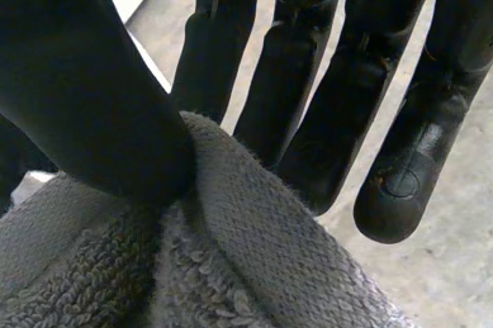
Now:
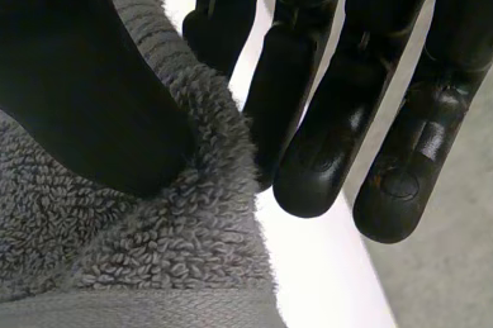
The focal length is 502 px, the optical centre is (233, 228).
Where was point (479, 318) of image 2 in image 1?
out of view
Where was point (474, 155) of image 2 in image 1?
[452, 285]
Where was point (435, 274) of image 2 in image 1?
out of view
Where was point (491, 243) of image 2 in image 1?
out of view
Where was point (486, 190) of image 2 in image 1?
[472, 315]
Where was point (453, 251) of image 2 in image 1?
out of view
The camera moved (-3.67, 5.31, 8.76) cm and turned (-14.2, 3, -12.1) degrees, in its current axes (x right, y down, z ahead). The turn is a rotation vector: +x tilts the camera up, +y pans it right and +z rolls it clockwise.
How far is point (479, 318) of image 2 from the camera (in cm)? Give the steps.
Match in image 1: out of view, so can't triangulate
Depth ≈ 59.1 cm
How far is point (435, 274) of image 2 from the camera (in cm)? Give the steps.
Match in image 1: out of view, so can't triangulate
Depth ≈ 61.3 cm
